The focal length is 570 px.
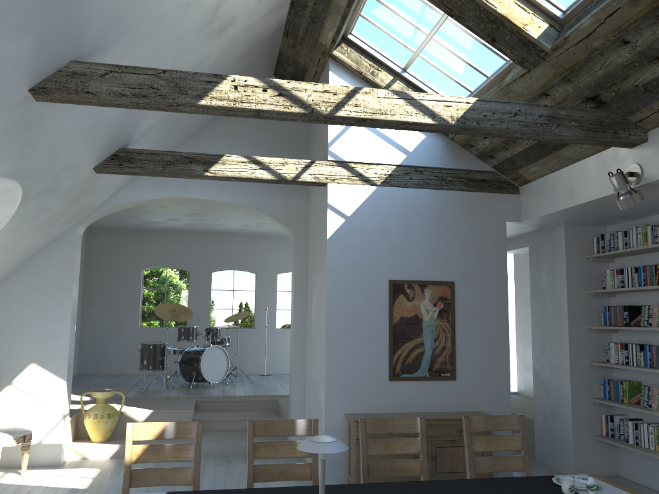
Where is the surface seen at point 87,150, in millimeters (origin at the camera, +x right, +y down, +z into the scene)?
(-2185, -870, 5161)

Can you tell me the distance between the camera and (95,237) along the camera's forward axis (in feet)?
38.2

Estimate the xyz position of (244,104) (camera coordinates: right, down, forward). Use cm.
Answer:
(-58, -98, 394)

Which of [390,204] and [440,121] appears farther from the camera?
[390,204]

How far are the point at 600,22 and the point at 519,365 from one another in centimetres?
666

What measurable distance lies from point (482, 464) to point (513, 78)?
3120mm

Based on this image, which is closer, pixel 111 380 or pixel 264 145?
pixel 264 145

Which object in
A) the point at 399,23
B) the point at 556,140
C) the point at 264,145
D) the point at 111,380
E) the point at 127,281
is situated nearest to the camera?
the point at 556,140

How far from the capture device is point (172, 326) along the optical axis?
11820 mm

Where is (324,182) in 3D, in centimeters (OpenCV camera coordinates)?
(-5, -69, 605)

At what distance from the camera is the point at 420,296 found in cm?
607

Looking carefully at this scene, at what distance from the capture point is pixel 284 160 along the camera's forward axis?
598 cm

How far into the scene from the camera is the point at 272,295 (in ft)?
40.0

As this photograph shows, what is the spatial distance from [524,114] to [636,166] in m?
1.11

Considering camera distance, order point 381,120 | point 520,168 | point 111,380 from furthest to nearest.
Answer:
1. point 111,380
2. point 520,168
3. point 381,120

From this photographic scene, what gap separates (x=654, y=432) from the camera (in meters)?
5.56

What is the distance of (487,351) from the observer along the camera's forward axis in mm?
6147

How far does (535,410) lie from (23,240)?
20.1 ft

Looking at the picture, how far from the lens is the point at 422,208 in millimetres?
6201

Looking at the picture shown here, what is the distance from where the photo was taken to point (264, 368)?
11.7 meters

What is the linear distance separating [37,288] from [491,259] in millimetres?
5157

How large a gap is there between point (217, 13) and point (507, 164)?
3378 millimetres

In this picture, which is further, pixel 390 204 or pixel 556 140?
pixel 390 204
